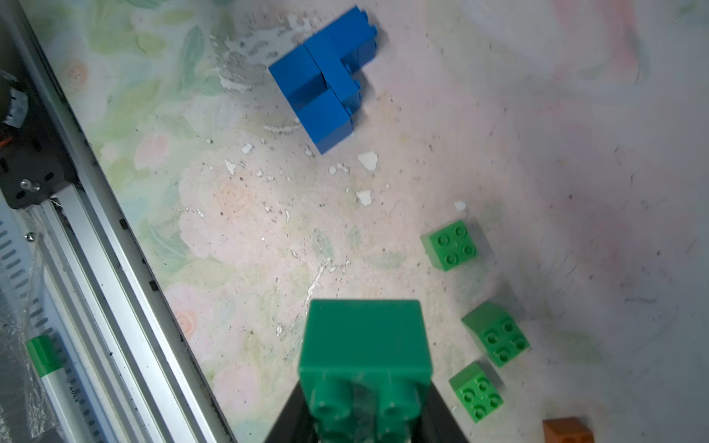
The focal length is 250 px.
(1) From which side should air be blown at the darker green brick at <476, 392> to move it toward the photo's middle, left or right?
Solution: right
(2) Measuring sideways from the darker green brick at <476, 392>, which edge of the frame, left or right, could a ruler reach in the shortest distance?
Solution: right
